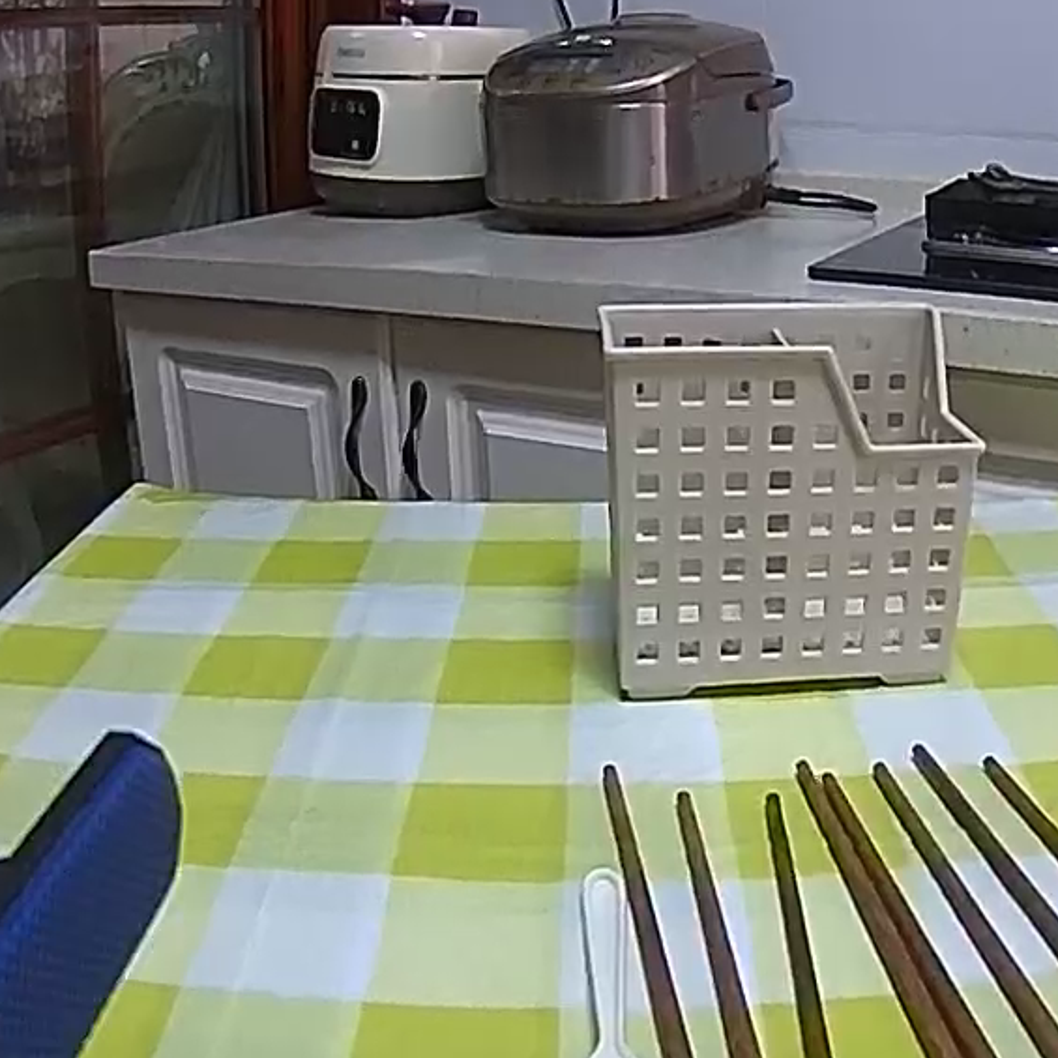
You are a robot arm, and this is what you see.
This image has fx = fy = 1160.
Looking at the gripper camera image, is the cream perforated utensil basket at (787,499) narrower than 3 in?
No

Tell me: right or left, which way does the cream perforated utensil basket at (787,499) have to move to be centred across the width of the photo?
Left

